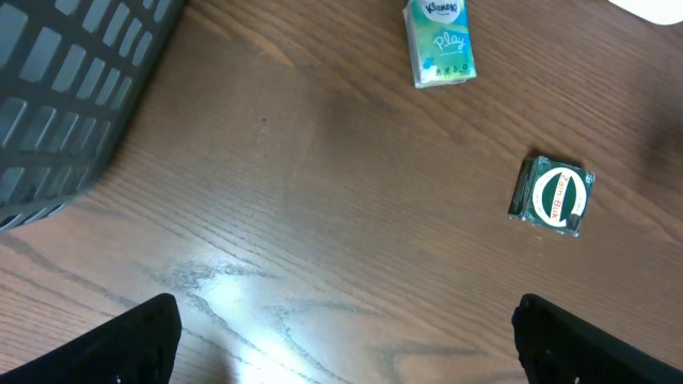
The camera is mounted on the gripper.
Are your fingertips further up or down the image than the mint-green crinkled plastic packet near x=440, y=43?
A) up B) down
B
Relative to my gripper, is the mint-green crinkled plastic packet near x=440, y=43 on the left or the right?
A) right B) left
A
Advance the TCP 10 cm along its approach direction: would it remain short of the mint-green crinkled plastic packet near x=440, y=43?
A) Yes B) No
A
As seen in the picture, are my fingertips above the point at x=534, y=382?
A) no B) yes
B
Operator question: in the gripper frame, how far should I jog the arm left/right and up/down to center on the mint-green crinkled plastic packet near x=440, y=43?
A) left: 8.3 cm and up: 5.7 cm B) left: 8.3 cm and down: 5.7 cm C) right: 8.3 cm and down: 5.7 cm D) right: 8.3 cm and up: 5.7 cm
D
